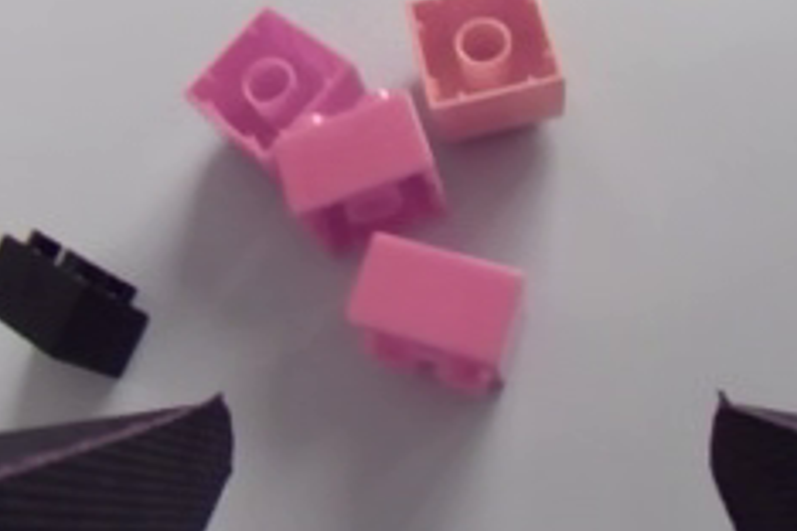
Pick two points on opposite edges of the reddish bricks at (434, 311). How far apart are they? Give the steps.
Real size: about 3.3 cm
Edges: (351, 288), (515, 334)
Size in pixels = sqrt((515 - 351)^2 + (334 - 288)^2) = 170 px
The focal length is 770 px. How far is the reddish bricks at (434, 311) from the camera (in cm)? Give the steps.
Depth = focal length * real size / size in pixels = 770 * 3.3 / 170 = 14.9 cm
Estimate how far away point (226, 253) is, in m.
0.19
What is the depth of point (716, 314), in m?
0.17
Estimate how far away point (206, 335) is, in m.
0.18
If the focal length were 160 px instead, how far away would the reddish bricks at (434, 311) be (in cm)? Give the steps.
Depth = focal length * real size / size in pixels = 160 * 3.3 / 170 = 3.1 cm
